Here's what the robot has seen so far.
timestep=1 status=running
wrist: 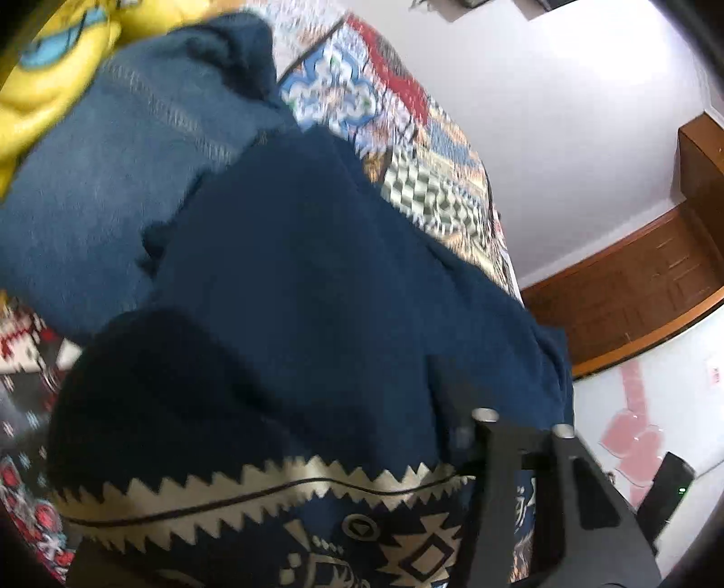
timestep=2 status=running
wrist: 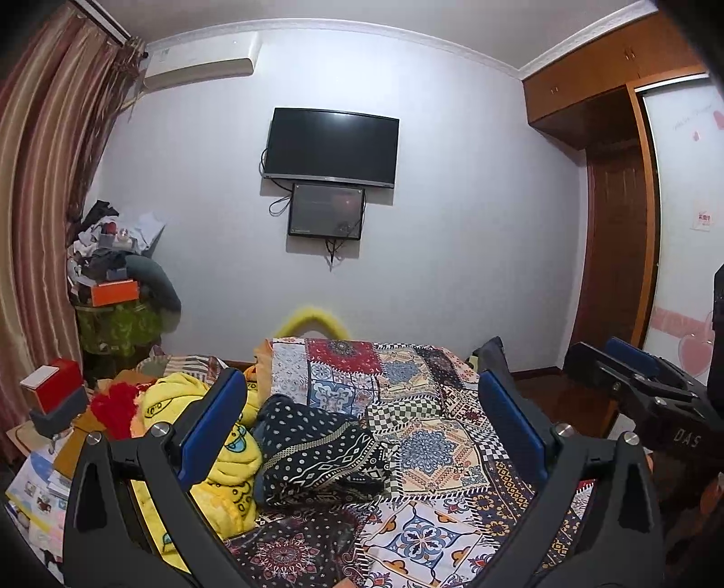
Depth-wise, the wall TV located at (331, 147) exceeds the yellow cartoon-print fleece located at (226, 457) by 973 millimeters.
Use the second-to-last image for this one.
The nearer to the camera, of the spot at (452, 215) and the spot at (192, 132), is the spot at (192, 132).
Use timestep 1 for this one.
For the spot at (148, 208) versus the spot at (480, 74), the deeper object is the spot at (480, 74).
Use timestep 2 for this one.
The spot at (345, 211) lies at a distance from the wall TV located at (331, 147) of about 371 millimeters.
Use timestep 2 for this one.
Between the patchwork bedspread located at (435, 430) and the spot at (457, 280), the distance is 1280 millimeters.
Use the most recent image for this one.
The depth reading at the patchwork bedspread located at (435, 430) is 550 millimeters.
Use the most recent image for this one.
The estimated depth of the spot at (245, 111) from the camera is 1291 millimeters.
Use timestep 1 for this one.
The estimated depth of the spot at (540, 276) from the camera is 1924 millimeters.
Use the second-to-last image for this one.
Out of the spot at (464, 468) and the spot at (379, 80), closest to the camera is the spot at (464, 468).
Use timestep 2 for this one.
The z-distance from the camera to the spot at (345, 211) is 1431 millimeters.
